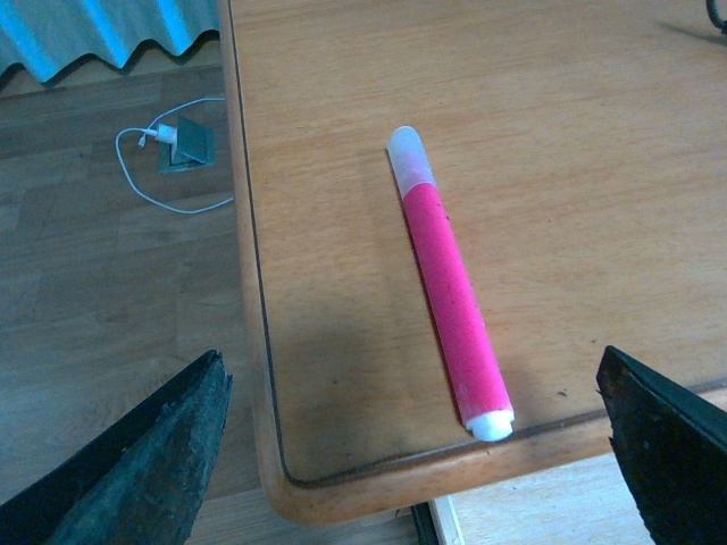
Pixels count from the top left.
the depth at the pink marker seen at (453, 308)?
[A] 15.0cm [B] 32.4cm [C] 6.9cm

A

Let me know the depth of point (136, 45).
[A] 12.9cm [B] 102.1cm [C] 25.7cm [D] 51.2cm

B

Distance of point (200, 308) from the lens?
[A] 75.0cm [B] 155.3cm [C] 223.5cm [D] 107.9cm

A

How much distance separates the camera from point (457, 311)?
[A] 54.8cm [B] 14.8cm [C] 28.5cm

B

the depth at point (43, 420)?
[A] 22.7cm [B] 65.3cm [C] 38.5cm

B

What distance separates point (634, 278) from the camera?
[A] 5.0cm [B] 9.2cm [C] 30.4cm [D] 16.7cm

D

